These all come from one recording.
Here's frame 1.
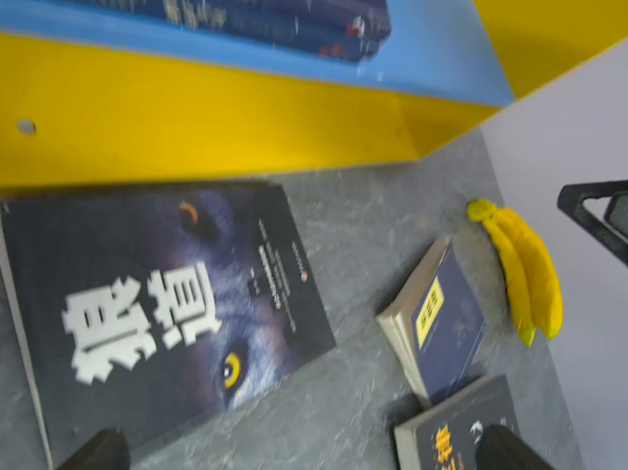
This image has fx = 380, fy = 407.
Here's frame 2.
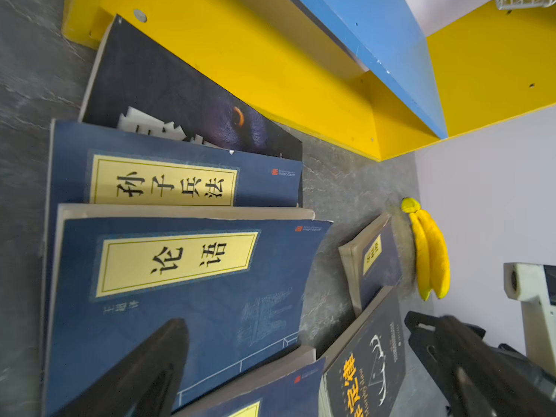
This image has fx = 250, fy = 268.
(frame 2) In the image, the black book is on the right.
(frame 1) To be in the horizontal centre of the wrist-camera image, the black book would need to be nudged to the right.
